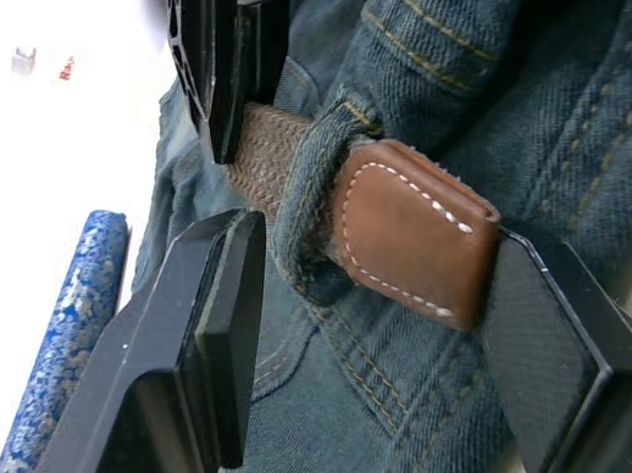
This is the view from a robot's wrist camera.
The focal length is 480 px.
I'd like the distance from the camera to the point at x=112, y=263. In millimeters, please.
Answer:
628 mm
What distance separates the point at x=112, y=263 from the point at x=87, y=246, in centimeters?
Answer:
3.9 cm
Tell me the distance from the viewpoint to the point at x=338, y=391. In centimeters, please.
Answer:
13.4 cm
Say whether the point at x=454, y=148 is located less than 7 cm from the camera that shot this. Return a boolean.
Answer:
false
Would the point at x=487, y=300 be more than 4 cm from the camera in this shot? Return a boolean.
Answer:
true
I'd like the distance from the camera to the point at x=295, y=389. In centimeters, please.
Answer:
15.4 cm
